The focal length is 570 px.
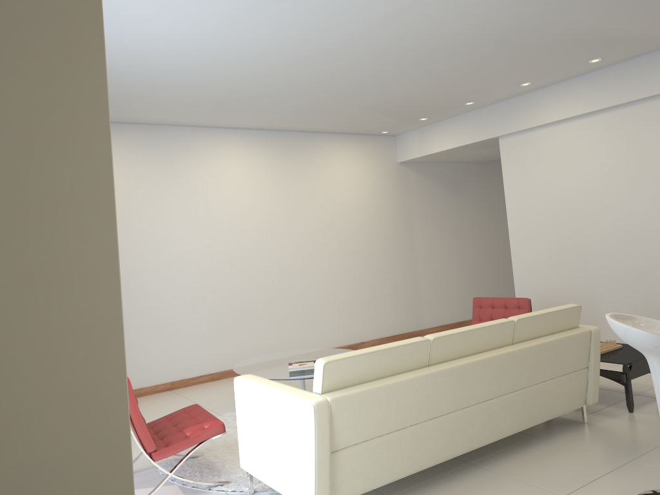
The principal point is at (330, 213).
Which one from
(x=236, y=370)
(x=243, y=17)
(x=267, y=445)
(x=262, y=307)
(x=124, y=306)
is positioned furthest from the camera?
(x=262, y=307)

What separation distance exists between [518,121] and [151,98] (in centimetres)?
440

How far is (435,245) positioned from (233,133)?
385 cm

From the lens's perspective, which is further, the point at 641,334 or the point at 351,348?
the point at 351,348

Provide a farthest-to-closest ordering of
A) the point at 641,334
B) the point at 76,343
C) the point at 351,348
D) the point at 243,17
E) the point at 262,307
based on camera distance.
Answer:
the point at 351,348 → the point at 262,307 → the point at 243,17 → the point at 641,334 → the point at 76,343

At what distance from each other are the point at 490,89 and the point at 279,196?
10.0 ft

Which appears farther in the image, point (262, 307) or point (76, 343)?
point (262, 307)

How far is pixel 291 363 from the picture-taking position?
536 centimetres

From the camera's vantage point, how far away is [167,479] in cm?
360

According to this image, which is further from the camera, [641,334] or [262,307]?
[262,307]

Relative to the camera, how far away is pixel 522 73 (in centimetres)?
616

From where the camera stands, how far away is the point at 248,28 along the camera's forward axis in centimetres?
427

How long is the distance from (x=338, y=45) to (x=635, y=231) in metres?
3.80

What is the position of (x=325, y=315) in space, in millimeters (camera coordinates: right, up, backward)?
(-59, -1432, -8037)

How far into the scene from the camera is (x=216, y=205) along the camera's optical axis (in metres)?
7.29

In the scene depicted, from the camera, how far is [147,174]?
22.4ft

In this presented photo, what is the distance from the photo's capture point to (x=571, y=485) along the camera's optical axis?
11.0 ft

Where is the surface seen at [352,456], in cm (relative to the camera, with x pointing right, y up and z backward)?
(12, -130, -306)

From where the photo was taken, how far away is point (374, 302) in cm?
854

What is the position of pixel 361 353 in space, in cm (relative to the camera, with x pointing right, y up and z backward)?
(18, -77, -313)

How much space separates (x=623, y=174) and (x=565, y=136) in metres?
0.84

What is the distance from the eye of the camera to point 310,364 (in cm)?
525

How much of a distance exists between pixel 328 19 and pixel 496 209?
22.6ft
